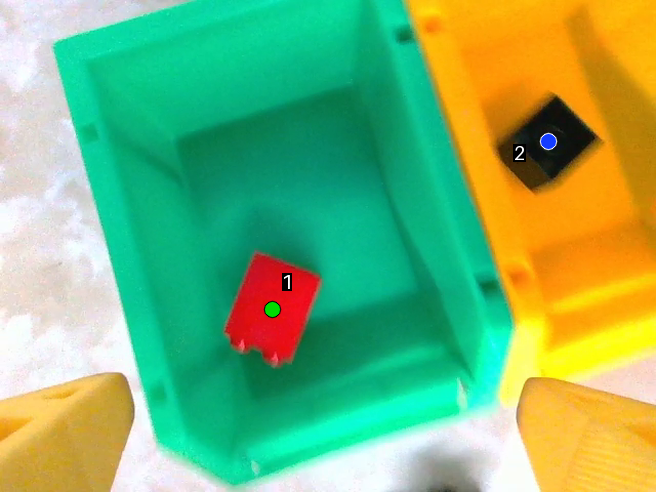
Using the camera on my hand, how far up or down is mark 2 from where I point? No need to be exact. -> In the gripper frame, the vertical correction needed to align with mark 2 is 4 cm up.
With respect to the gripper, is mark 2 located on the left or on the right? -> Relative to my fingers, mark 2 is on my right.
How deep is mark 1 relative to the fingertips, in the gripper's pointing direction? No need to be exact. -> Moving straight along its axis, the tool tip reaches the level of mark 1 after 8 cm.
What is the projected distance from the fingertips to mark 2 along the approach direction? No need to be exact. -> Moving straight along its axis, the tool tip reaches the level of mark 2 after 12 cm.
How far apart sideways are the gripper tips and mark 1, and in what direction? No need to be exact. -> Lining my fingers up with mark 1 takes a sideways move of 2 cm left.
